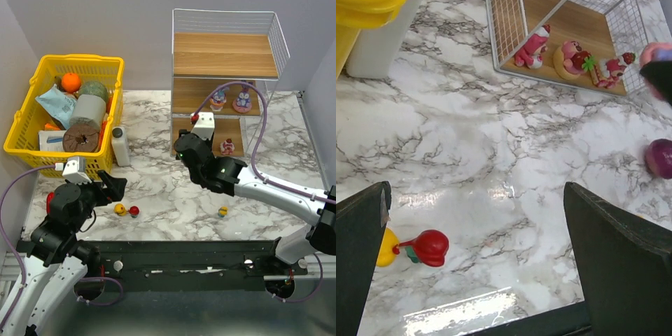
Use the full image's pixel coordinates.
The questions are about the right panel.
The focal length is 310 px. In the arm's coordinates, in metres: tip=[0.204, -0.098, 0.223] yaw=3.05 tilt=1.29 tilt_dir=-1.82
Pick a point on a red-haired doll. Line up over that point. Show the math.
Red-haired doll: pixel (428, 246)
Where the gripper would land: (384, 233)
Offset right in the picture ≈ 0.034 m
Offset up in the picture ≈ -0.016 m
Picture right, in the arm's axes = (cos(yaw), sin(yaw)) = (cos(3.05), sin(3.05)) = (-0.996, 0.091)
Picture up, in the arm's axes = (-sin(yaw), cos(yaw)) = (-0.091, -0.996)
Move = offset right · picture right + offset up · picture up = 0.034 · (-0.996, 0.091) + (-0.016) · (-0.091, -0.996) = (-0.032, 0.019) m
New position = tip + move = (0.204, -0.098) + (-0.032, 0.019) = (0.172, -0.079) m
Distance to move = √((-0.032)² + 0.019²) = 0.037 m
Lined up to begin with (within 0.02 m)? 0.037 ≥ 0.02, so no
